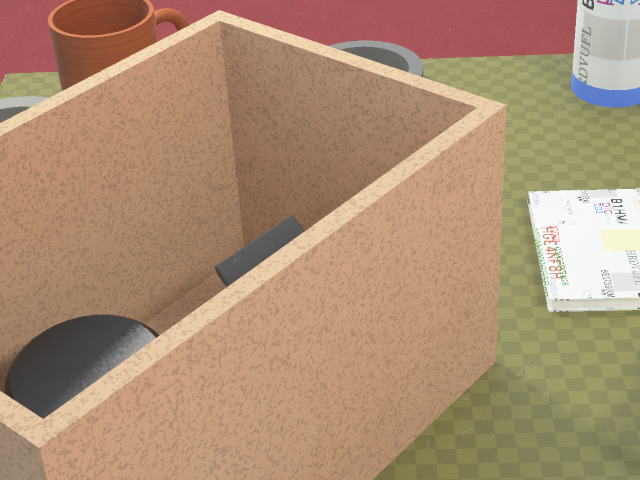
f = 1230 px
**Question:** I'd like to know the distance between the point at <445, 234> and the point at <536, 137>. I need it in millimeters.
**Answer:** About 327 mm.

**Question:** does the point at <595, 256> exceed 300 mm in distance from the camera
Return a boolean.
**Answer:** True

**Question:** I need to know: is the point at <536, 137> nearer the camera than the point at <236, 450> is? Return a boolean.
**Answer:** False

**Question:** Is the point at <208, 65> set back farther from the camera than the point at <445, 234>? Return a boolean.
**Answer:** True

